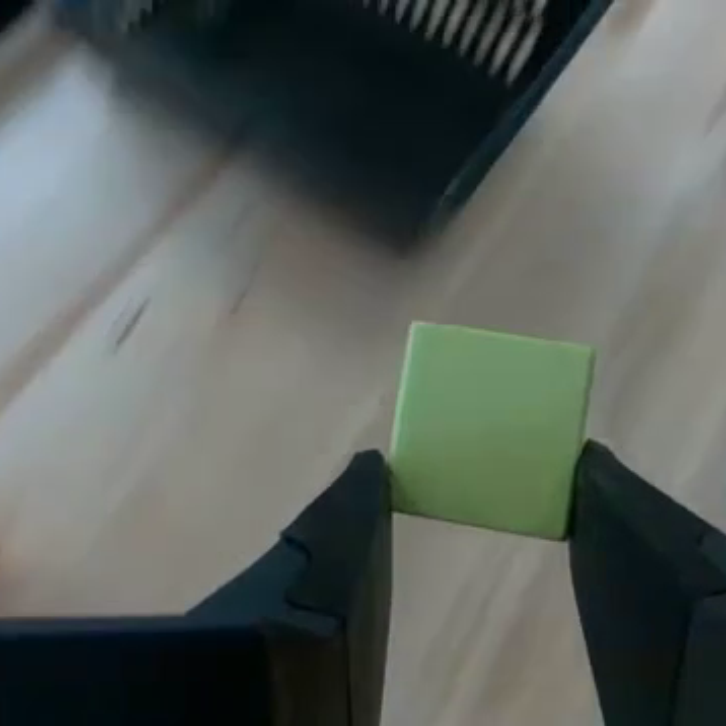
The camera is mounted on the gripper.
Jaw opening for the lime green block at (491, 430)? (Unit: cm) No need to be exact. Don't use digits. three centimetres
